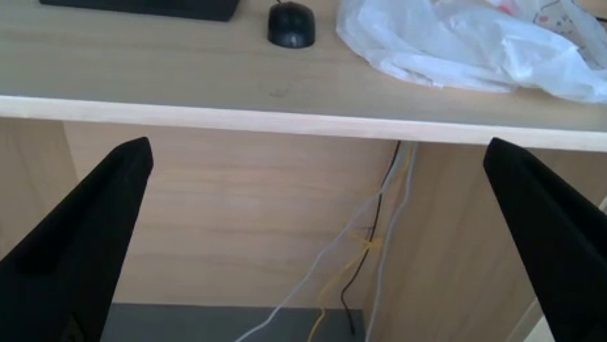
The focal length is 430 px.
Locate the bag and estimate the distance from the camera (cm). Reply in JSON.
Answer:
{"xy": [474, 9], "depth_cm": 37.8}

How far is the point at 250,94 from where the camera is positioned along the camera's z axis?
0.366 m

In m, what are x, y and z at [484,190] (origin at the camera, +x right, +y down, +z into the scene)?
(0.275, 0.029, 0.671)

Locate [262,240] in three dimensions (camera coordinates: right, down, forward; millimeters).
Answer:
(-109, 181, 1135)

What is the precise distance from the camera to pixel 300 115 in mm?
348

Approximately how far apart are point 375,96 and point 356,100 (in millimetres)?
19

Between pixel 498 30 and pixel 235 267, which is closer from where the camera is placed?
pixel 498 30

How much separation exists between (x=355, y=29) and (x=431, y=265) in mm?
544

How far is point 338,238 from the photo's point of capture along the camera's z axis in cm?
110.6

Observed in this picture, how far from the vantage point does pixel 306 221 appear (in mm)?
1100

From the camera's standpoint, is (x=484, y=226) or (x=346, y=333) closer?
(x=484, y=226)

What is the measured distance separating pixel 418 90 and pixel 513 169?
299 millimetres

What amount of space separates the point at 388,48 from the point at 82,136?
0.734m

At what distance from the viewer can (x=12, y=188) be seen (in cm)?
73.7

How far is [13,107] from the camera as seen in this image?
1.078ft

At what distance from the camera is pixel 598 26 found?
51.3 centimetres

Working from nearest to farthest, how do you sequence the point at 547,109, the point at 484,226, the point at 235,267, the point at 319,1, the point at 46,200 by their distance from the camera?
1. the point at 547,109
2. the point at 319,1
3. the point at 484,226
4. the point at 46,200
5. the point at 235,267

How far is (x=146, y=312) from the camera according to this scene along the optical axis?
1.250 meters
